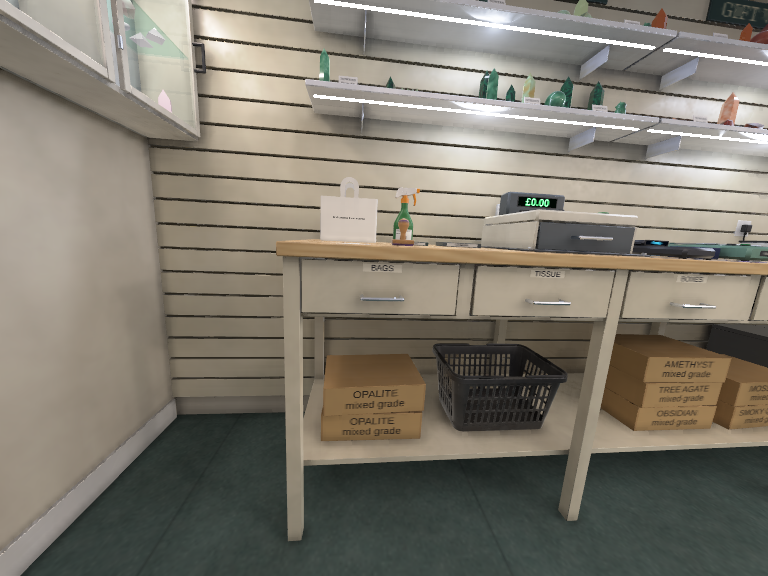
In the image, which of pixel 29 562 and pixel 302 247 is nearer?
pixel 302 247

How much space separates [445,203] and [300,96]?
0.761 m

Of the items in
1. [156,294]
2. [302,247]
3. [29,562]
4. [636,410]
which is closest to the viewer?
[302,247]

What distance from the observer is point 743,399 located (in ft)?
3.499

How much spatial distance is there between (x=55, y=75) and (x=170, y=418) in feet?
4.256

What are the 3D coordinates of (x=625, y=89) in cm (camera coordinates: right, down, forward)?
(112.7, -92.7, 128.1)

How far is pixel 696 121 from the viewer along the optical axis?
113.3 centimetres

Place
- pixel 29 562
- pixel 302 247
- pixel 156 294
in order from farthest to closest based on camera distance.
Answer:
pixel 156 294, pixel 29 562, pixel 302 247

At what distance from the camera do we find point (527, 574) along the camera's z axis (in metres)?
0.761

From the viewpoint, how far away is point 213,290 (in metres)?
1.239

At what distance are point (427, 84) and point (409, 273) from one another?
0.969 m

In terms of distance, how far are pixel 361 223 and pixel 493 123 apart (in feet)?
2.410

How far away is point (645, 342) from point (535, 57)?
4.285 feet

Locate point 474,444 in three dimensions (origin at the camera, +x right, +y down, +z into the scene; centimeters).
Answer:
(30.9, 53.5, 93.8)

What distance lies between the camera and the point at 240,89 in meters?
1.109

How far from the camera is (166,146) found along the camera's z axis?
1.127 metres

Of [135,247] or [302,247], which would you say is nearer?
[302,247]

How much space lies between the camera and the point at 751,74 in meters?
1.232

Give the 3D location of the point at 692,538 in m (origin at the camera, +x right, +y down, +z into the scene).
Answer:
(0.988, 0.802, 0.879)

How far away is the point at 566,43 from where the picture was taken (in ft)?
3.604

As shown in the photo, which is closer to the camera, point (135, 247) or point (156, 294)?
point (135, 247)

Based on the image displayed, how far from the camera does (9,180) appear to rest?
0.671 metres

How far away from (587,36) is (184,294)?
1.972 meters
